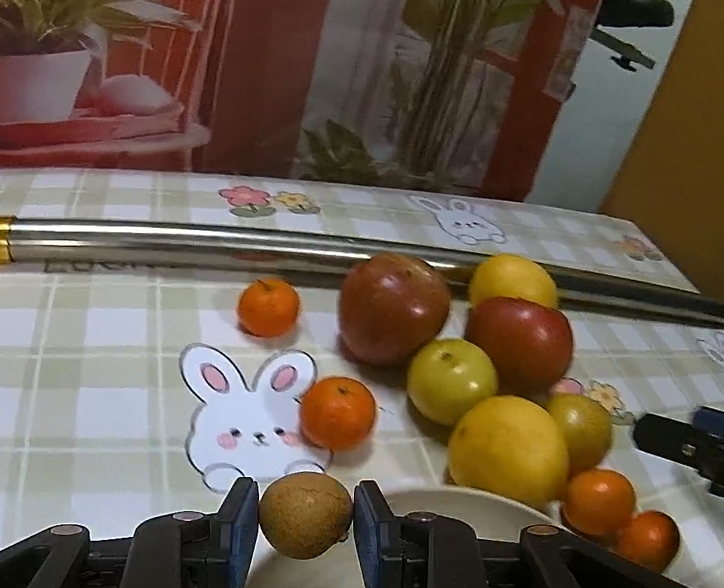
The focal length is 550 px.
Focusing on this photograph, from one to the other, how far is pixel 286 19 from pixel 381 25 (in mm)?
117

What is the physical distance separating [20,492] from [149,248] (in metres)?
0.175

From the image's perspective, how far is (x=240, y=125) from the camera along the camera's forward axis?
0.644 m

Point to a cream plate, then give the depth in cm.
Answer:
(460, 504), 22.7 cm

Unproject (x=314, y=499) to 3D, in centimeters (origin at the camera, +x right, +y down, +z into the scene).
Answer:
(-1.2, 5.3, 13.7)

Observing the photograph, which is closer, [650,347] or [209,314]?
[209,314]

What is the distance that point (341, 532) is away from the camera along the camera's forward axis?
0.138m

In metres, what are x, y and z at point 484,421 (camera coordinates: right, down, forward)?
(0.056, 0.056, 0.243)

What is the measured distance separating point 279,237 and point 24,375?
7.08 inches

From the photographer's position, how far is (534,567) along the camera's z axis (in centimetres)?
8.2

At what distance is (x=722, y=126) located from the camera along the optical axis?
57.4 centimetres

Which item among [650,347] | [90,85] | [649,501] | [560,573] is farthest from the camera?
[90,85]

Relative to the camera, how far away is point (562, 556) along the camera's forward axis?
0.279 feet

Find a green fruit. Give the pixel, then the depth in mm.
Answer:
(452,379), 272 mm

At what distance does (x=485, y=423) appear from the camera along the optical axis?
0.792ft

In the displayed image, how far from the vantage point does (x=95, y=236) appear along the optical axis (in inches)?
12.32

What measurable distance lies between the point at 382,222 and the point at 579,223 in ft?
0.916

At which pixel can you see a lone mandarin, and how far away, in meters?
[268,305], 0.303 meters

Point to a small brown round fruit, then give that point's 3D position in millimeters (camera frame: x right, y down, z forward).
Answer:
[304, 513], at (-14, 56, 134)

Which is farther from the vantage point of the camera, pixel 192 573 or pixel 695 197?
pixel 695 197

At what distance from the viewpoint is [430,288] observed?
0.307 meters
